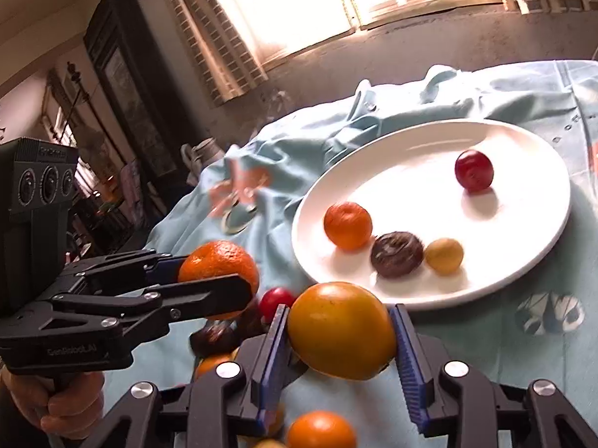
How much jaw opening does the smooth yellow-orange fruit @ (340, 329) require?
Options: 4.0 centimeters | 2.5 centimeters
4.0 centimeters
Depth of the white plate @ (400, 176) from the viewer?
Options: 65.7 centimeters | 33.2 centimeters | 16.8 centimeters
33.2 centimeters
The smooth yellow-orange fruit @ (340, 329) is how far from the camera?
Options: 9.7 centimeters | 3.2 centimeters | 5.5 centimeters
9.7 centimeters
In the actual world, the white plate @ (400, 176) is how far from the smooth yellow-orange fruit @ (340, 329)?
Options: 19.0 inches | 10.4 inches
10.4 inches
